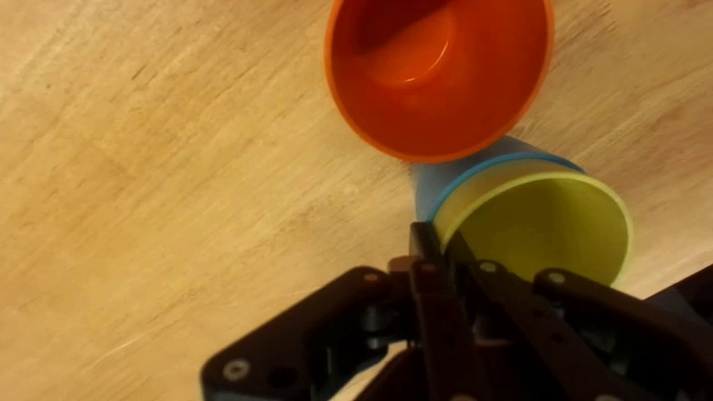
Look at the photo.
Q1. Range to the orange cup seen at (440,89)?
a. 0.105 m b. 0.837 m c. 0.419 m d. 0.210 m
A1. d.

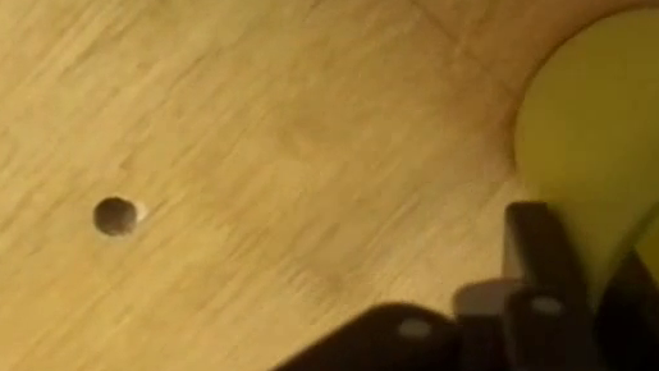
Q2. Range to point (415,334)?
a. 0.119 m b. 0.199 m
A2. a.

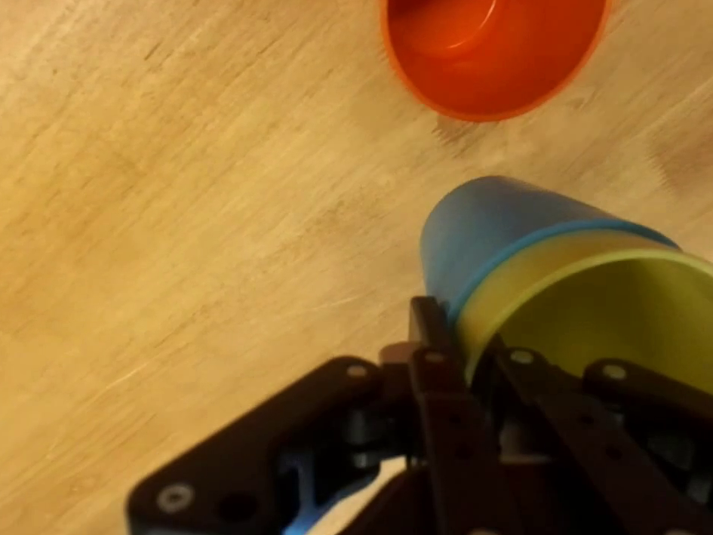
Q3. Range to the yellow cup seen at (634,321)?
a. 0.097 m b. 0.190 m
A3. b.

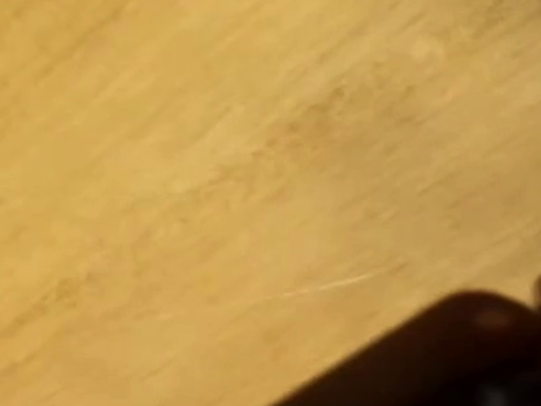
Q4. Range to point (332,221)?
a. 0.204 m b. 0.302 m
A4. b.

